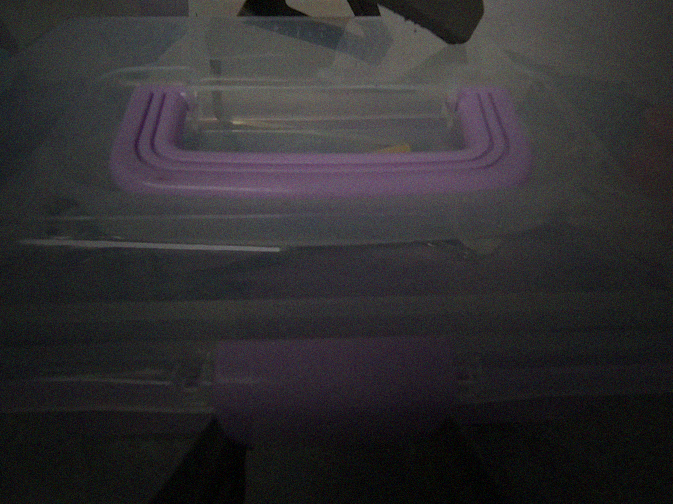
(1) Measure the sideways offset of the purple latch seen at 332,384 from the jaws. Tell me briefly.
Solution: From here, 0.1 cm right.
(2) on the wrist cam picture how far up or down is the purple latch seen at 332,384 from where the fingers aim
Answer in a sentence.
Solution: That's 3.4 cm up, gripper frame.
